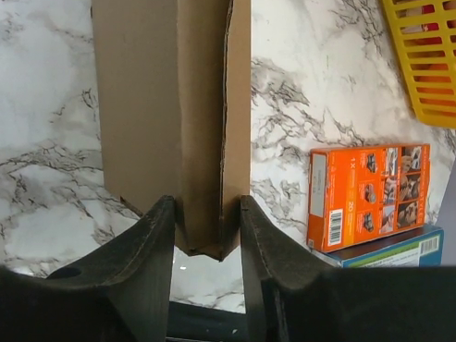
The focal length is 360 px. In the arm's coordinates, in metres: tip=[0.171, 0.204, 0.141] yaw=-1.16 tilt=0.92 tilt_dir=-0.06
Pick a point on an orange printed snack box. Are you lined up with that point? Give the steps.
Orange printed snack box: pixel (366, 190)
Going straight down, the gripper lands at: (207, 206)
Offset right in the picture ≈ 0.245 m
Offset up in the picture ≈ -0.034 m (measured in the arm's xy plane; from this camera angle, the point appears above the landing spot)
Picture right, in the arm's axes = (cos(yaw), sin(yaw)) = (cos(-1.16), sin(-1.16)) = (0.399, -0.917)
Picture up, in the arm's axes = (-sin(yaw), cos(yaw)) = (0.917, 0.399)
Move = offset right · picture right + offset up · picture up = 0.245 · (0.399, -0.917) + (-0.034) · (0.917, 0.399) = (0.067, -0.238) m
New position = tip + move = (0.171, 0.204) + (0.067, -0.238) = (0.238, -0.034) m
Distance to move = √(0.067² + (-0.238)²) = 0.247 m
Lined up (within 0.02 m)? 0.247 ≥ 0.02, so no
